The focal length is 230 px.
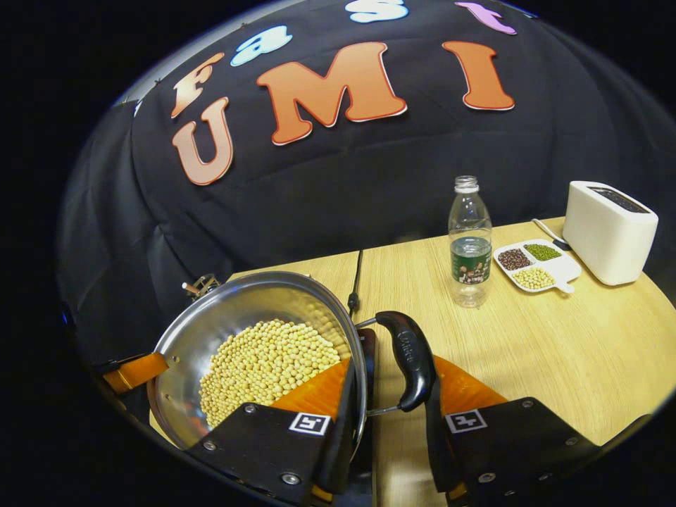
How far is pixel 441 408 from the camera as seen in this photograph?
67mm

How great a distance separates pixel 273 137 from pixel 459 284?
591mm

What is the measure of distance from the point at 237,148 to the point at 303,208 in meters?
0.304

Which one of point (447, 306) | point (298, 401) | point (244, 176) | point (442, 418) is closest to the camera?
point (442, 418)

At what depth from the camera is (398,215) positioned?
60.0cm

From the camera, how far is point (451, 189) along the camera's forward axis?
529mm

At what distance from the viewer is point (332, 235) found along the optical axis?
26.30 inches

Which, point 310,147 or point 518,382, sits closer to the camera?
point 518,382

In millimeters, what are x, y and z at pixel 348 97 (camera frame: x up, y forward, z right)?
(436, 431, -2)

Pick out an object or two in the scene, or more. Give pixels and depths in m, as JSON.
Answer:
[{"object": "bottle", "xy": [470, 243], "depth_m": 0.248}]

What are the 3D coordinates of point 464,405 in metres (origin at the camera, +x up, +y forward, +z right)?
(-0.075, 0.064, 0.049)

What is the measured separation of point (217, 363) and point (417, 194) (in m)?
0.592

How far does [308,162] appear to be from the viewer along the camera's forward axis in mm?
551

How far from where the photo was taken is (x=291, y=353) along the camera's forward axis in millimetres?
194

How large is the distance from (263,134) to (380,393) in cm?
69.3

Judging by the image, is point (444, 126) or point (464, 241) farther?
point (444, 126)

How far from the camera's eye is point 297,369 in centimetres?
17.7

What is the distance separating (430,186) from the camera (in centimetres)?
53.7
